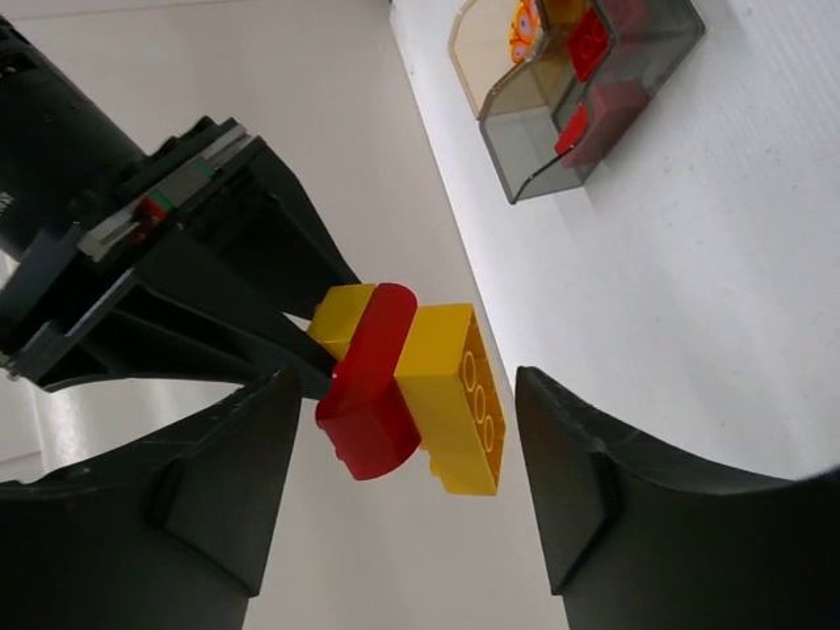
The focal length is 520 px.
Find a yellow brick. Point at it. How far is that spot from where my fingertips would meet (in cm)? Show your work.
Where the fingertips would meet: at (403, 378), depth ~ 14.9 cm
Yellow brick: at (444, 377), depth ~ 14.7 cm
Ahead = object depth - fingertip depth = 14.7 - 14.9 = -0.2 cm
Right of the fingertips ~ 1.2 cm
Down from the fingertips ~ -0.1 cm
Straight-line distance = sqrt(ahead**2 + right**2 + down**2) = sqrt((-0.2)**2 + 1.2**2 + (-0.1)**2) = 1.2 cm
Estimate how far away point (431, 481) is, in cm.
60.4
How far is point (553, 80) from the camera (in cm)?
40.0
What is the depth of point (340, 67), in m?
0.718
